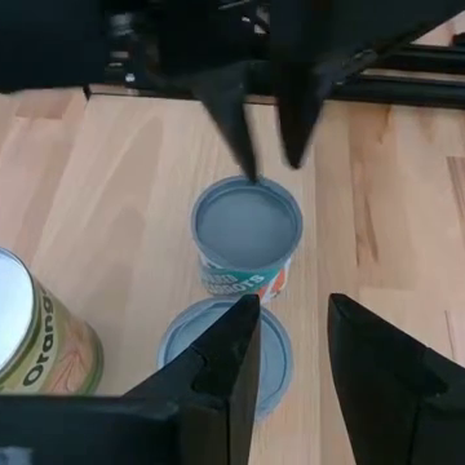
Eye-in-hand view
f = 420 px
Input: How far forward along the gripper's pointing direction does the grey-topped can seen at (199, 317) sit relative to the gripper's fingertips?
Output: 9.3 centimetres
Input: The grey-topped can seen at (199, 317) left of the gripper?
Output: yes
